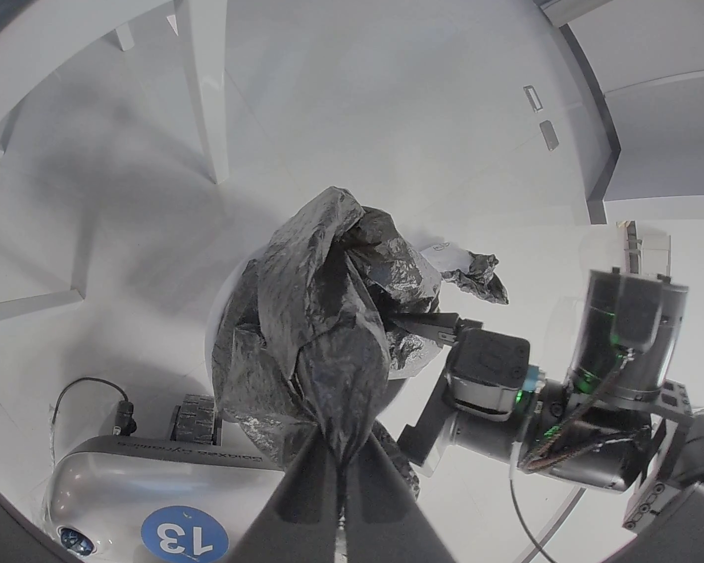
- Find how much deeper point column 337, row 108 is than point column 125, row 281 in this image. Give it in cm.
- 13.8 centimetres.
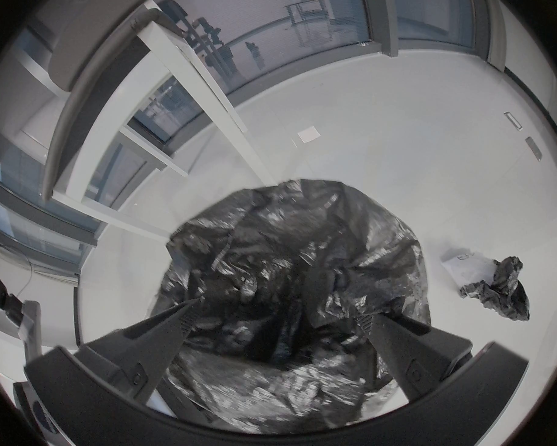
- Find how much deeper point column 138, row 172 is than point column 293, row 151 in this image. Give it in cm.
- 34.7 centimetres.
